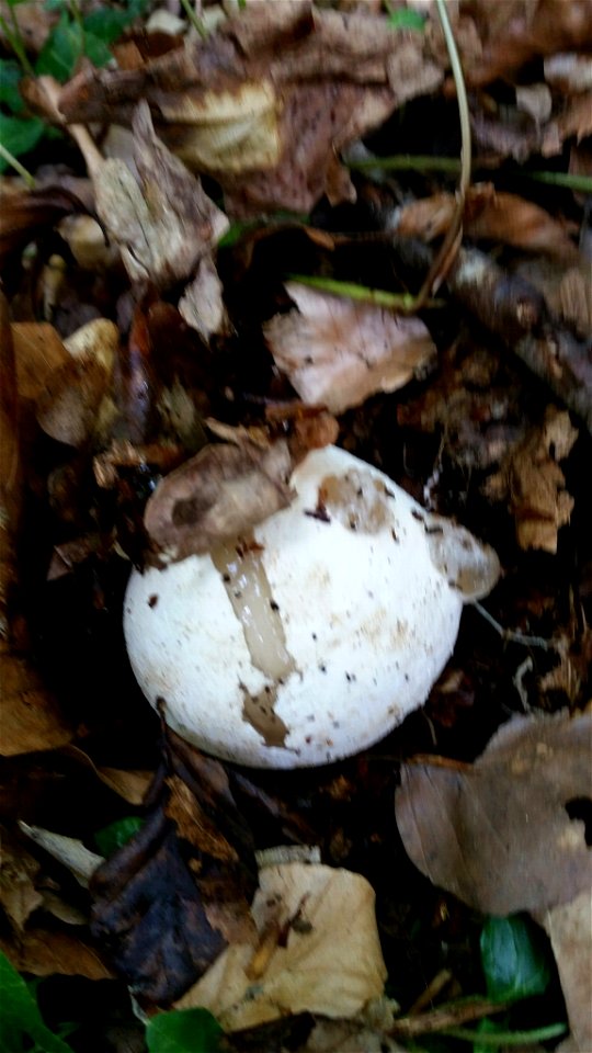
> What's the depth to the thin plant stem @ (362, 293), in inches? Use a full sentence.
The estimated depth of the thin plant stem @ (362, 293) from the camera is 7.6 inches.
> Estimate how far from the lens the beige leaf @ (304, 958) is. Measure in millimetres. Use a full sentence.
The range from the camera to the beige leaf @ (304, 958) is 184 millimetres.
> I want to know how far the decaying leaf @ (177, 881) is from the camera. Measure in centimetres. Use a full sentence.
Seen from the camera, the decaying leaf @ (177, 881) lies at a depth of 18.6 centimetres.
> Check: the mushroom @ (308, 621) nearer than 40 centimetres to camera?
yep
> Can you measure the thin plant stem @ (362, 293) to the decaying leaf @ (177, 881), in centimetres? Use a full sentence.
Taking depth into account, the thin plant stem @ (362, 293) and the decaying leaf @ (177, 881) are 9.6 centimetres apart.
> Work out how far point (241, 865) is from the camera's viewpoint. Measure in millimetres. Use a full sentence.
The depth of point (241, 865) is 188 millimetres.
